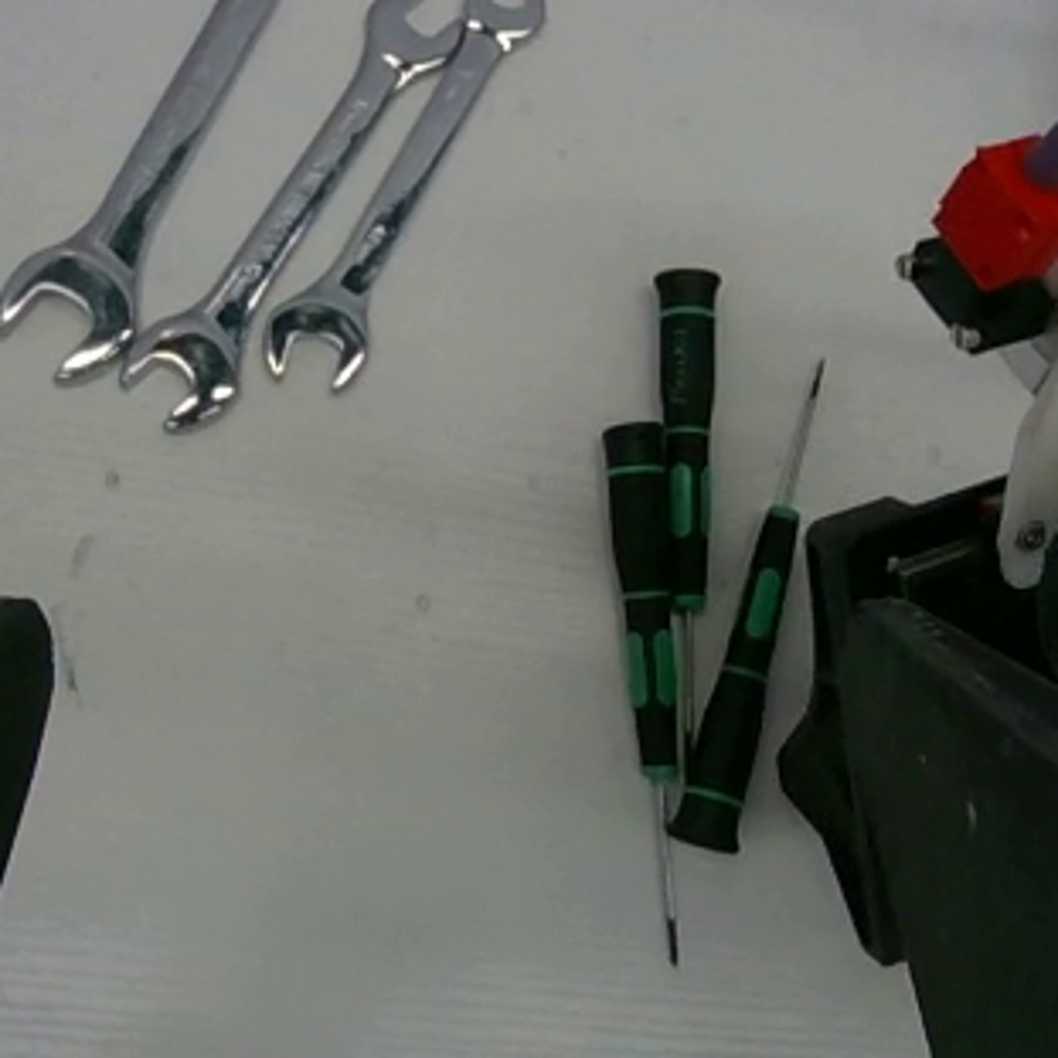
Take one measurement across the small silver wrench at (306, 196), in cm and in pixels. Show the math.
True size ~ 12.7 cm
Edge pixels: (181, 372), (422, 34)
Apparent size = sqrt((422 - 181)**2 + (372 - 34)**2) = 415 px
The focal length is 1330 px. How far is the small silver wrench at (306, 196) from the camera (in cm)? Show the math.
Depth = focal length * true size / apparent size = 1330 * 12.7 / 415 = 40.7 cm
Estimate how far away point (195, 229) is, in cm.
38.3
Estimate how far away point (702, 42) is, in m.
0.416
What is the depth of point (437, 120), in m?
0.398
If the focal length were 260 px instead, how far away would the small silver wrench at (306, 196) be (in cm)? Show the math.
Depth = focal length * true size / apparent size = 260 * 12.7 / 415 = 8.0 cm
